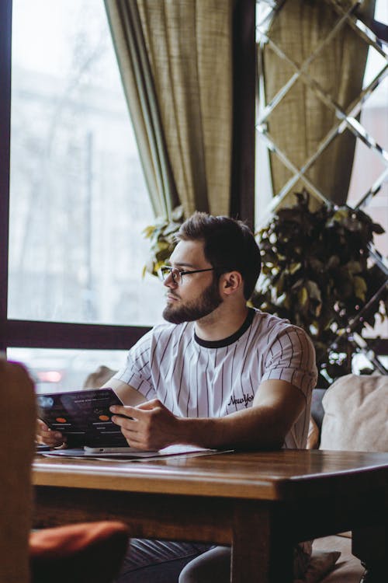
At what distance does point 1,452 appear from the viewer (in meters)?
0.79

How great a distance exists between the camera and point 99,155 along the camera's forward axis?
398 centimetres

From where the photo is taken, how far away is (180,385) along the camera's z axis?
232 centimetres

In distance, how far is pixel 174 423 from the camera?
169 centimetres

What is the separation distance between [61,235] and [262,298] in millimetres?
1084

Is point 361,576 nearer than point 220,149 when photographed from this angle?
Yes

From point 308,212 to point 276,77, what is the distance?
1.18 meters

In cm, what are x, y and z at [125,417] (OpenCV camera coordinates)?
(-15, 27, 166)

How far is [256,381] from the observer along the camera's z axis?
86.8 inches

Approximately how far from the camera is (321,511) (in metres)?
1.33

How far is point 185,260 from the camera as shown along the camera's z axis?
2.49 m

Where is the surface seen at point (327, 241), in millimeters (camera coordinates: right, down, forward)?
(703, -264, 4105)

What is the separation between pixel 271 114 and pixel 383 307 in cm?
138

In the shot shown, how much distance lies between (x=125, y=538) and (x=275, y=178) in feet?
13.7

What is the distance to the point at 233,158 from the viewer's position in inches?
179

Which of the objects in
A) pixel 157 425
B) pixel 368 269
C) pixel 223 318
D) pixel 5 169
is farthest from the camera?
pixel 368 269

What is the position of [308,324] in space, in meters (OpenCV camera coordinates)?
(0.59, 0.17, 4.04)

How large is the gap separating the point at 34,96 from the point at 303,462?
265 cm

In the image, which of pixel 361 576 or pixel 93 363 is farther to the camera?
pixel 93 363

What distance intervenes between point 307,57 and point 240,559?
13.9 ft

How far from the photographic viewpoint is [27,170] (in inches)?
143

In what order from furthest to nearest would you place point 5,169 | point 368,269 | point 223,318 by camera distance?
point 368,269
point 5,169
point 223,318
